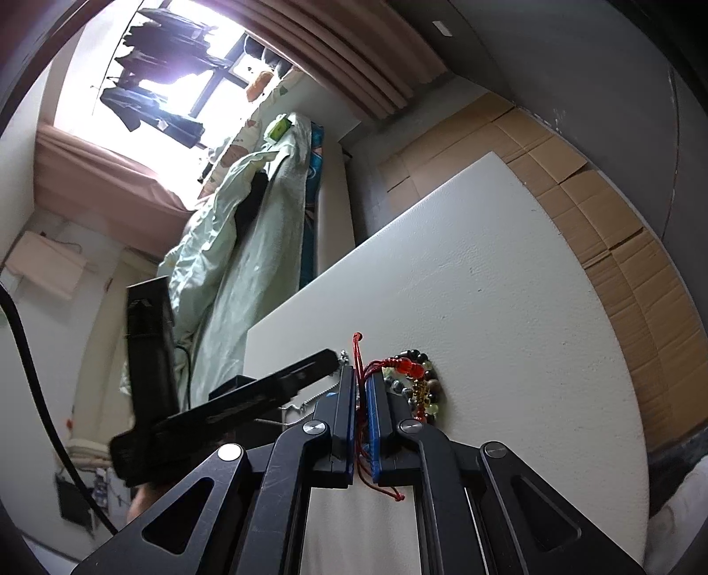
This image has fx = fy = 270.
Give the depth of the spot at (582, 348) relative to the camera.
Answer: Approximately 0.108 m
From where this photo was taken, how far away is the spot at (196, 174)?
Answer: Approximately 1.942 m
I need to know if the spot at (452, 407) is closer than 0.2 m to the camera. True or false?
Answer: True
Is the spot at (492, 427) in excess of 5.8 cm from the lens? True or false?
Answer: True
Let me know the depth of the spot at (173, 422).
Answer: Approximately 0.101 m
